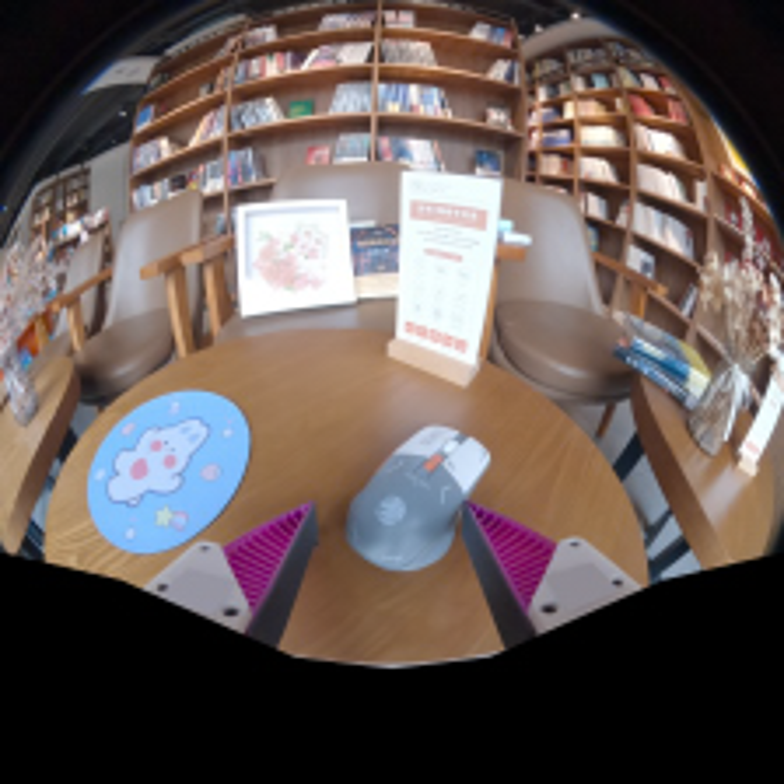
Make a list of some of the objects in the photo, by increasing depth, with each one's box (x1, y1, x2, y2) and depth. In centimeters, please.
- gray computer mouse: [346, 427, 490, 570]; 15.8 cm
- blue round mouse pad: [88, 392, 248, 553]; 21.4 cm
- white menu sign: [396, 172, 500, 364]; 25.5 cm
- white picture frame: [234, 200, 357, 318]; 66.9 cm
- brown leather chair: [490, 178, 634, 402]; 67.1 cm
- dark blue book: [350, 224, 399, 298]; 76.1 cm
- brown leather chair: [217, 161, 406, 343]; 76.5 cm
- dark blue book: [476, 150, 500, 175]; 139.8 cm

